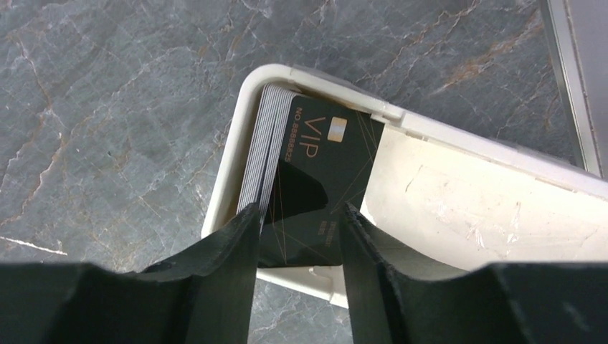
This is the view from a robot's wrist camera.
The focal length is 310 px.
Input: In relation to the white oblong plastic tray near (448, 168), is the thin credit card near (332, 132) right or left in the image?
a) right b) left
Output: b
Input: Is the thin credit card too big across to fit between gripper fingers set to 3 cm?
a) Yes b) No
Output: a
